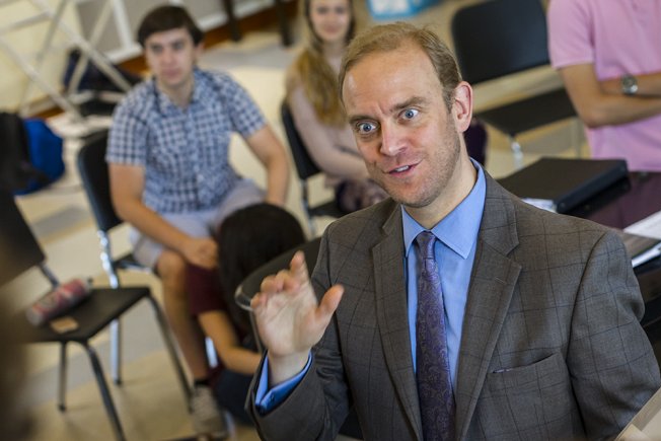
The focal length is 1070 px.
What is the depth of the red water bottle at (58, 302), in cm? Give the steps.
Edge pixels: (26, 318), (91, 281)
Physical size ~ 25.4 cm
Apparent size = sqrt((91 - 26)**2 + (318 - 281)**2) = 75 px
Distance = focal length * physical size / apparent size = 1070 * 25.4 / 75 = 362.4 cm
